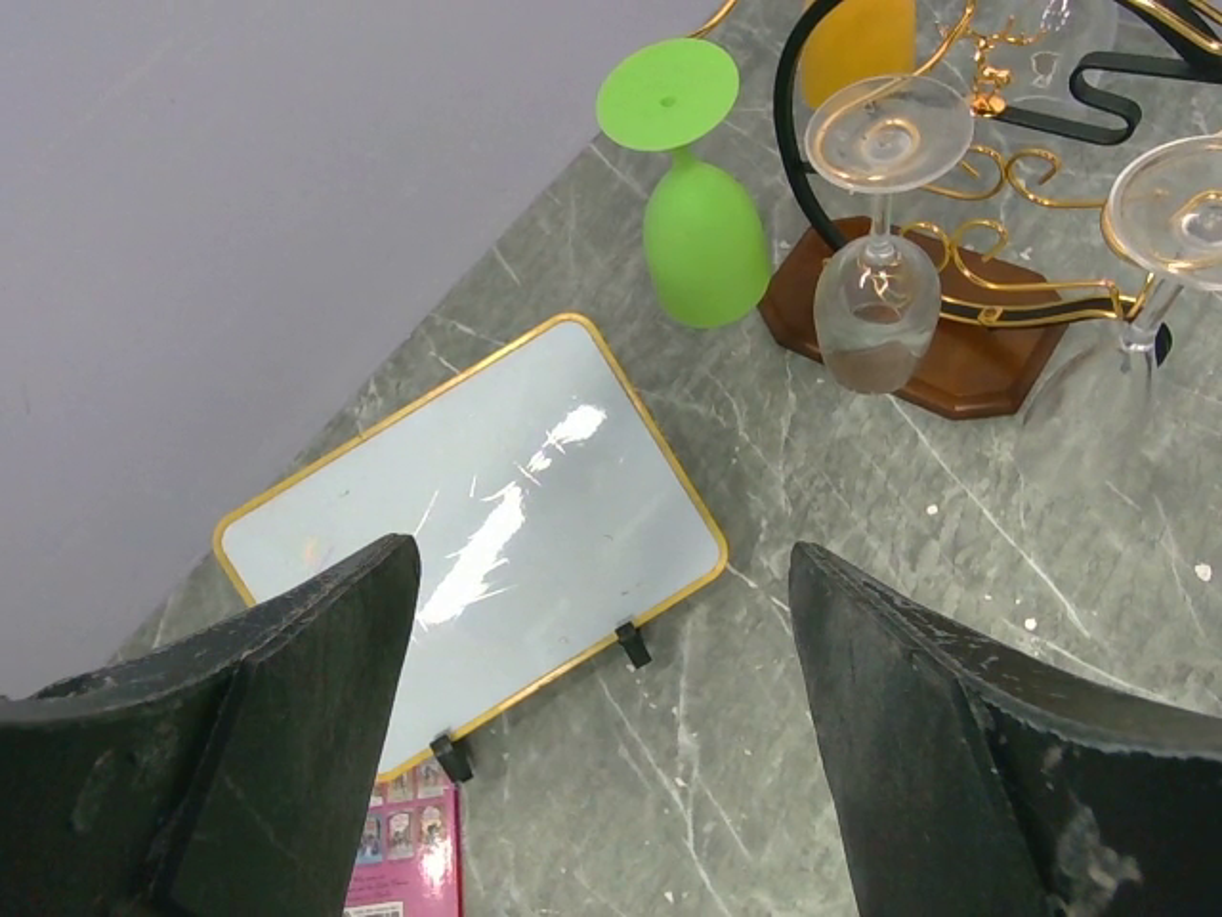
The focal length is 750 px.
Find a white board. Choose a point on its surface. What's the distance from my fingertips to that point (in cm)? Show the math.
Where the fingertips would meet: at (615, 557), depth ≈ 14.9 cm
White board: at (558, 520), depth ≈ 51.3 cm
Ahead = object depth - fingertip depth = 51.3 - 14.9 = 36.4 cm
Right of the fingertips ≈ -3.6 cm
Down from the fingertips ≈ 2.0 cm
Total distance = √(ahead² + right² + down²) = √(36.4² + (-3.6)² + 2.0²) = 36.6 cm
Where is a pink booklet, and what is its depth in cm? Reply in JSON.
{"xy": [405, 874], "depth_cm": 50.8}
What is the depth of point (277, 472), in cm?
69.6
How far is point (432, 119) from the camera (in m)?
0.622
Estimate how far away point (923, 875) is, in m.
0.085
